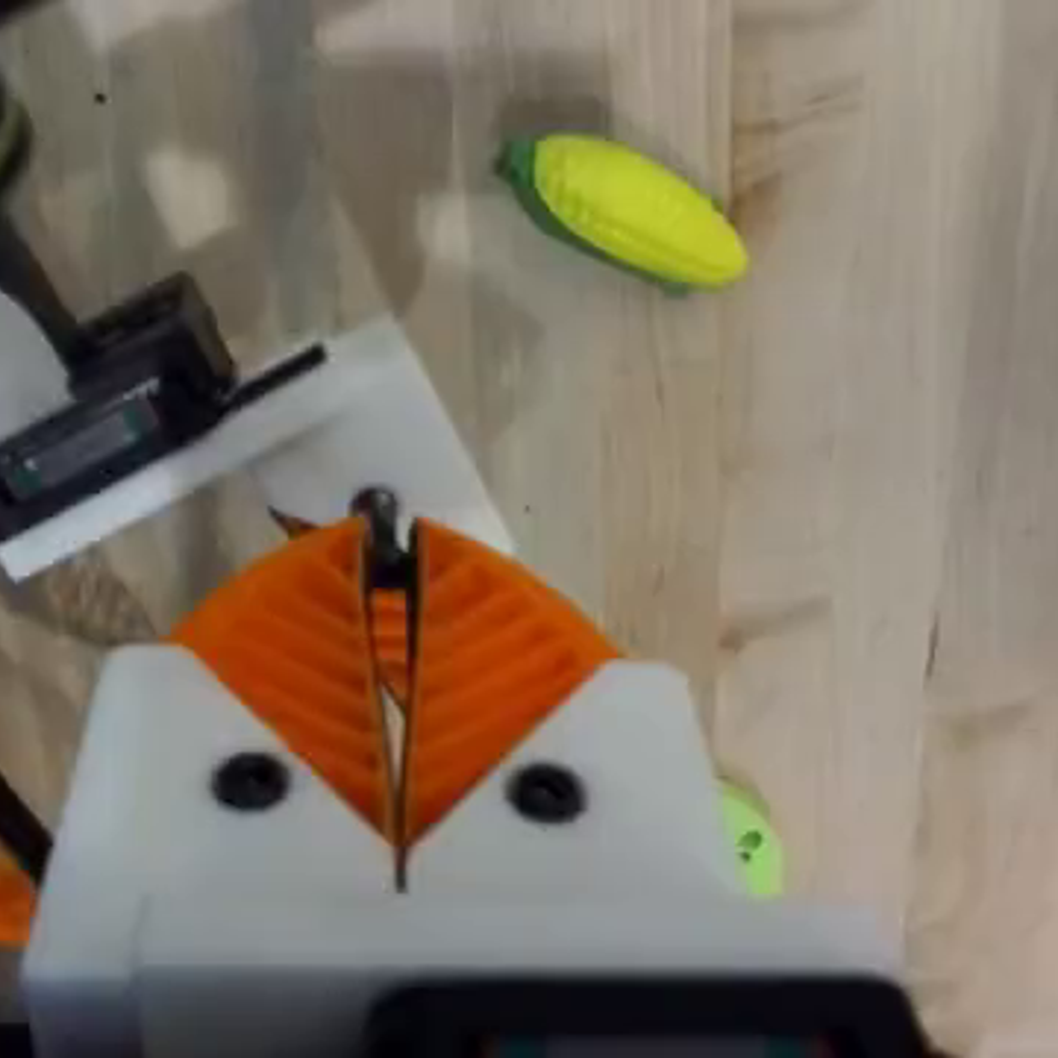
Input: Please work out how wide the yellow vegetable is. Give it in cm. Just the number.
Output: 3.3
Input: Actual length of the yellow vegetable, please. Give it in cm. Just the number.
Output: 8.9
